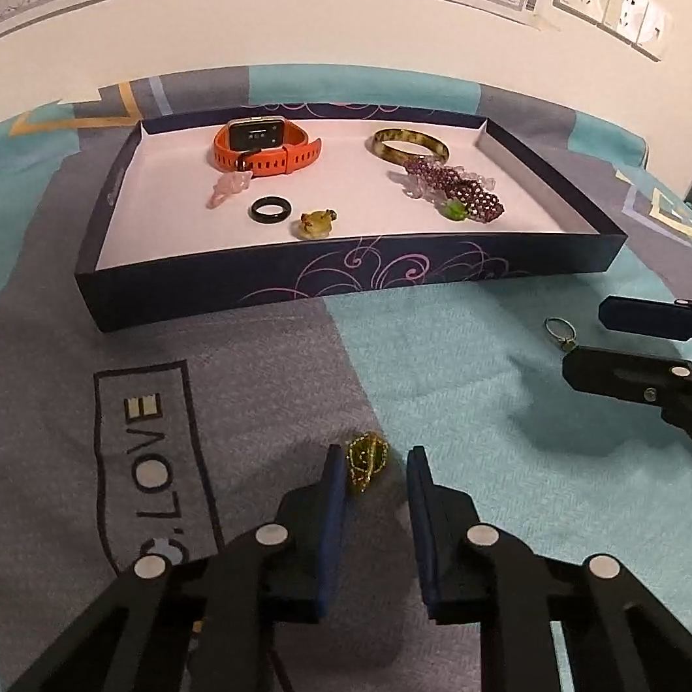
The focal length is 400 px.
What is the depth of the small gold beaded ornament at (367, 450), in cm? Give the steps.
Physical size ≈ 1.7 cm
Endpoints: (365, 432), (371, 482)
Size in the image = √((371 − 365)² + (482 − 432)²) = 50 px
Depth = focal length × physical size / size in the image = 400 × 1.7 / 50 = 13.6 cm
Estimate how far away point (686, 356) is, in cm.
19.8
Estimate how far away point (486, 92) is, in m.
0.374
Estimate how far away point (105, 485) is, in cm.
10.6
